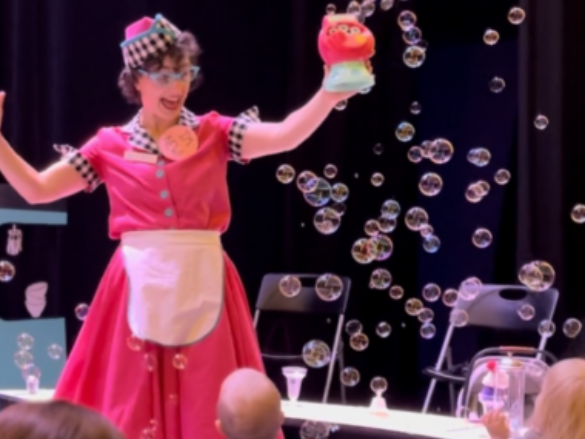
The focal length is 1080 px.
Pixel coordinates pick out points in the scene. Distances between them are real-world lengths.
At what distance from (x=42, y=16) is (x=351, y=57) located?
2.78 metres

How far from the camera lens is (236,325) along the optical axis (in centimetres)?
218

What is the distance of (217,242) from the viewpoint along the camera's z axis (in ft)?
7.14

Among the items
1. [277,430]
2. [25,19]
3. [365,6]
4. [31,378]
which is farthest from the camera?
[25,19]

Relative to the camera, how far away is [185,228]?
2129mm

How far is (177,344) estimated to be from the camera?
2.09 metres

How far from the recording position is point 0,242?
407 centimetres

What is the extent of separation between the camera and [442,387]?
5.05m

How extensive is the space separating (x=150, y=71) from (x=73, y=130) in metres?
2.54

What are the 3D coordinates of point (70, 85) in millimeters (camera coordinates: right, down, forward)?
(-966, -586, 4643)

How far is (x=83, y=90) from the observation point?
468 cm

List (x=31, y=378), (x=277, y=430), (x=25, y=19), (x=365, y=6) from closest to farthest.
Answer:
(x=277, y=430)
(x=365, y=6)
(x=31, y=378)
(x=25, y=19)

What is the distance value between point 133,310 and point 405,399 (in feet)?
10.4

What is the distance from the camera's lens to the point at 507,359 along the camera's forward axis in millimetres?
2904

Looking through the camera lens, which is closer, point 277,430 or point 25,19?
point 277,430

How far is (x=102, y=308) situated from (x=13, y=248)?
2099 mm

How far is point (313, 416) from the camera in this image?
3024mm

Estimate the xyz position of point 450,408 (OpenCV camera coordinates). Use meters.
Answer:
(0.67, 0.81, 4.80)

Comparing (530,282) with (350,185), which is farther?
(350,185)

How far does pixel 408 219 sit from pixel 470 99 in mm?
1937

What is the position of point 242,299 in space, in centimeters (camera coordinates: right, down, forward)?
(-10, 16, 223)

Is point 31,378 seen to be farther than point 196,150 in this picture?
Yes

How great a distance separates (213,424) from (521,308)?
2.02 meters
